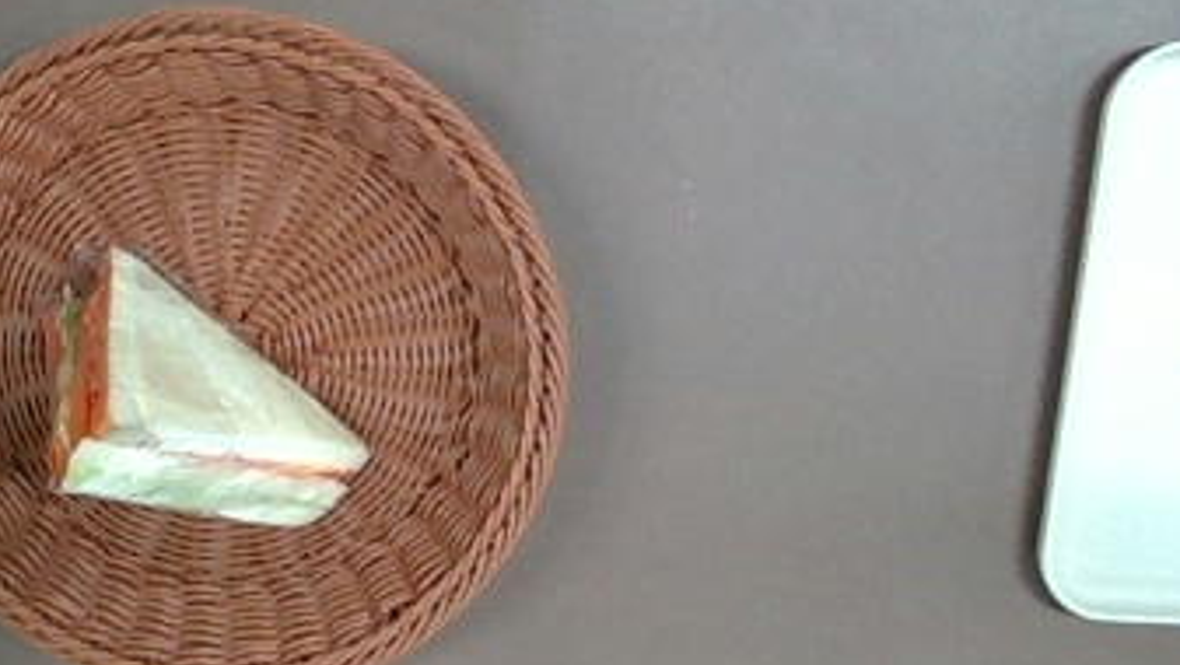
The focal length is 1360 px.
Would a computed width ratio of the round reddish-brown wicker basket near (260, 152) over the sandwich above one be a mistake?
No.
Splitting the image down the middle, would the left piece hold more or less of the sandwich than the right piece?
More.
Compared with the sandwich, is the round reddish-brown wicker basket near (260, 152) the object that calls for a wider grip from the robot hand?
Yes.
Taking max over x of the image's centre point and the sandwich, which would be picked, the centre or the object?
The centre.
